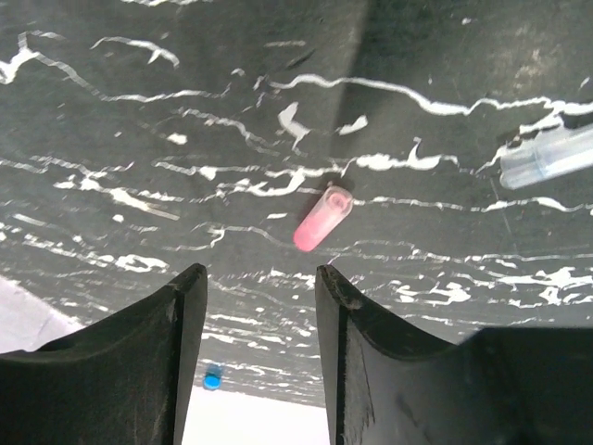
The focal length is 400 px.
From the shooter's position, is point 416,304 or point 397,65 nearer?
point 397,65

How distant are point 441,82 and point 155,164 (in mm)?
118

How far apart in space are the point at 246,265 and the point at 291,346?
0.18 m

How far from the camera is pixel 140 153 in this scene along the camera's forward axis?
0.550 ft

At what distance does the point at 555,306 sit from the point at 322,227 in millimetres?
147

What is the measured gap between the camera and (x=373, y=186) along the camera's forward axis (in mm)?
161

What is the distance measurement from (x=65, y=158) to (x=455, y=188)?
0.557ft

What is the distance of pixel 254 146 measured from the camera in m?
0.15

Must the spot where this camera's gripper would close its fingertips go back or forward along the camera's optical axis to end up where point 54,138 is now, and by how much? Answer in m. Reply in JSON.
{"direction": "forward", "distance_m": 0.020}

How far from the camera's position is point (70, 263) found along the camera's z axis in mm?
302

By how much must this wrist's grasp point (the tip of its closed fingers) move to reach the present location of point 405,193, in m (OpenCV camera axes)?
(0.057, -0.031, 0.013)

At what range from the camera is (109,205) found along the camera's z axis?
8.28 inches

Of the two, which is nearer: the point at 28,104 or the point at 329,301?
the point at 329,301

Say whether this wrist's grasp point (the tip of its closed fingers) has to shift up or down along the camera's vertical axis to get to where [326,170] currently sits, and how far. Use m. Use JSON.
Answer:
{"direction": "up", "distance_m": 0.039}

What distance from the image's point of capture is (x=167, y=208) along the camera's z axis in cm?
20.2

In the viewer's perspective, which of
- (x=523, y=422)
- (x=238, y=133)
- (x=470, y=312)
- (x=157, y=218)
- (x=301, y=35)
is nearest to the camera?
(x=523, y=422)

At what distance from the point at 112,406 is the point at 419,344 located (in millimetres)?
54

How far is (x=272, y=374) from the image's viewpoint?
530mm

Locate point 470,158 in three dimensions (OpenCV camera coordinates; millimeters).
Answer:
(59, -22, 139)

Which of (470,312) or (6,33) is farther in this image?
(470,312)

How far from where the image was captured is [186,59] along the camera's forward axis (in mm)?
123

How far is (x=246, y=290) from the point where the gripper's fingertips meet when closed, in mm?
140

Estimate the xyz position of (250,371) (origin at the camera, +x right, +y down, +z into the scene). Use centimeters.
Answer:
(-6.4, 20.5, 54.9)

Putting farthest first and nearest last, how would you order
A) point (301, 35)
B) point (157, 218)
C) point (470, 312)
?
point (470, 312), point (157, 218), point (301, 35)

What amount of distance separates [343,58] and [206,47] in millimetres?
41

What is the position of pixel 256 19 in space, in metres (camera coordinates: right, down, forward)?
(-0.011, -0.055, 0.108)

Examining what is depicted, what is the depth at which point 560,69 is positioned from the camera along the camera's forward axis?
0.11m
